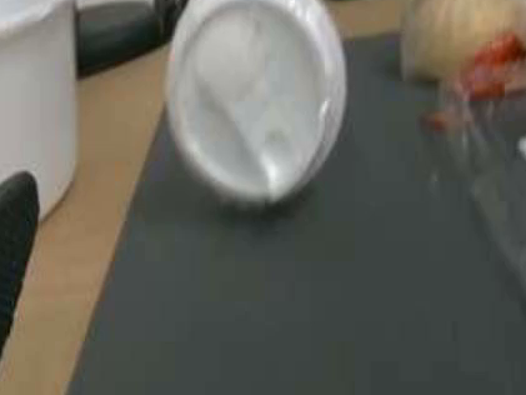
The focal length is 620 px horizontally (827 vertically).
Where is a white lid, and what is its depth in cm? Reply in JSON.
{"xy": [258, 75], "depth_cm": 28.9}
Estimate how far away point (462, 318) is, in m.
0.224
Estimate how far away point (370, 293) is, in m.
0.243
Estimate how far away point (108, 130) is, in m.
0.448
